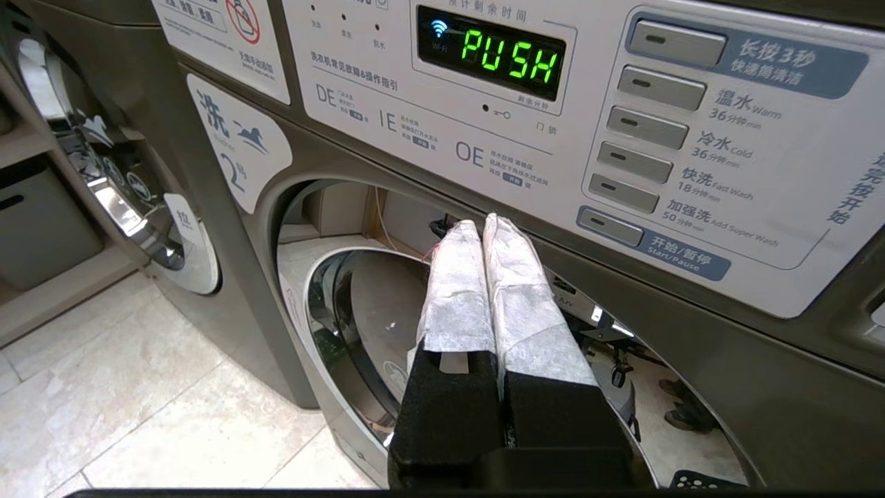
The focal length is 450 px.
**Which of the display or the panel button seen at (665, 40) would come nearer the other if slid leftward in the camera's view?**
the panel button

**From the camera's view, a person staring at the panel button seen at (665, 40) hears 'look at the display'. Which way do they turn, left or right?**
left

